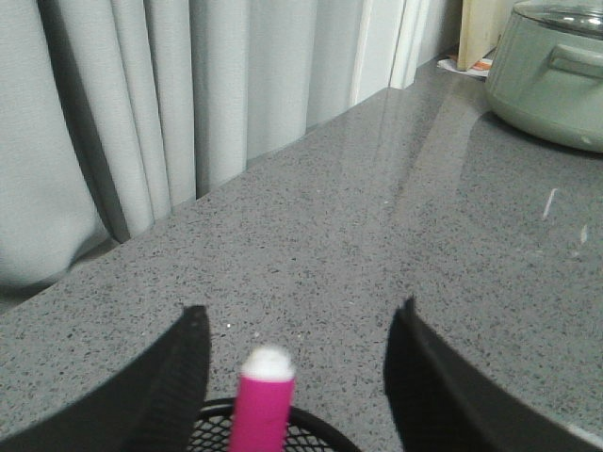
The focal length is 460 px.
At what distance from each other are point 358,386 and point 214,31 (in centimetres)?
28.3

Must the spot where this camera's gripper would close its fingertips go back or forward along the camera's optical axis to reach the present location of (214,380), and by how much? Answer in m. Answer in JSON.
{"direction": "forward", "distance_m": 0.143}

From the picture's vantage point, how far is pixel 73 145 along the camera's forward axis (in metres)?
0.32

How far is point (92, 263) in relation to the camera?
0.33m

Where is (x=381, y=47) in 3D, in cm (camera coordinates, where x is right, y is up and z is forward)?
(11.1, 22.4, 65.5)

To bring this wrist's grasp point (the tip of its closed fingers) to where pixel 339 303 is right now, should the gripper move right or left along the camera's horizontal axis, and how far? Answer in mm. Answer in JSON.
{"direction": "right", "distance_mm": 26}

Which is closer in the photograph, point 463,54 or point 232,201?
point 232,201

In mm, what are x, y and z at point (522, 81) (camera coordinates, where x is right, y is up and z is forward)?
(267, 152, 568)

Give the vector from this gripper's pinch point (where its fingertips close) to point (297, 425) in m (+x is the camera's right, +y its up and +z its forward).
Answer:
(-0.001, -0.044, 0.048)

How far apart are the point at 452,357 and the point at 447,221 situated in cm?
34.5

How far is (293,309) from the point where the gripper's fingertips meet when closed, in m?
0.20

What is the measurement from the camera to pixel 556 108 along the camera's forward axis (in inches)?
21.40

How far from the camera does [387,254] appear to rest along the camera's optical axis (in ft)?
1.21

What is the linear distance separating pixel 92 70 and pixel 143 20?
4.7 cm

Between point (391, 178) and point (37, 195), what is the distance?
0.32m

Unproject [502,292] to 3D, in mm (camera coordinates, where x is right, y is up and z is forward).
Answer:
(147, -62, 343)

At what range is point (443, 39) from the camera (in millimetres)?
896

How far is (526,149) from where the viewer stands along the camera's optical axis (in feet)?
1.88

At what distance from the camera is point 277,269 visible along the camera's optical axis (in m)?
0.34

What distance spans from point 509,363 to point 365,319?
0.296ft

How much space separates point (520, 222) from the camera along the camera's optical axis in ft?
1.40

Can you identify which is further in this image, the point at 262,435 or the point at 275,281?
the point at 275,281

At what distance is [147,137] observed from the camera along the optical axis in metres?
0.34

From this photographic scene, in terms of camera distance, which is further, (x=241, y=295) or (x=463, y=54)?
(x=463, y=54)

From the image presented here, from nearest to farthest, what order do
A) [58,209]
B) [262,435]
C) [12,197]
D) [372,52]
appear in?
[262,435]
[12,197]
[58,209]
[372,52]

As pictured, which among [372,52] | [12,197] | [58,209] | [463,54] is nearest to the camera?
[12,197]

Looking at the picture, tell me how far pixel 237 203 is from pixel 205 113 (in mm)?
83
